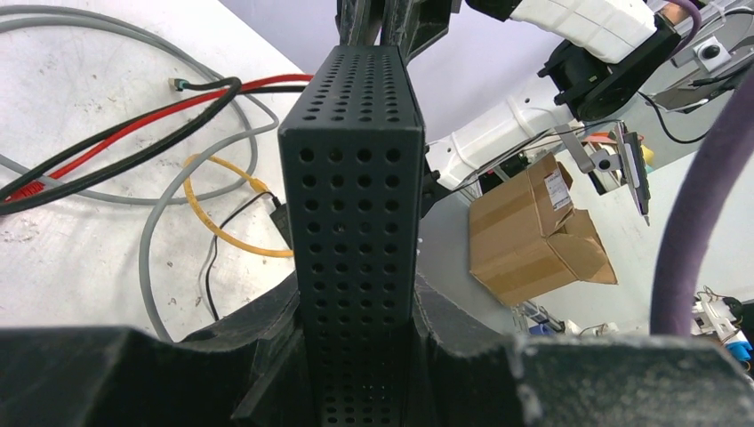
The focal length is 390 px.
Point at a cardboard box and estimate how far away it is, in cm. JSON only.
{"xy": [538, 251], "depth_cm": 76.7}
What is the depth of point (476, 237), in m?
0.919
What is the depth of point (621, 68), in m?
0.413
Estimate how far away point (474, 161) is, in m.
0.543
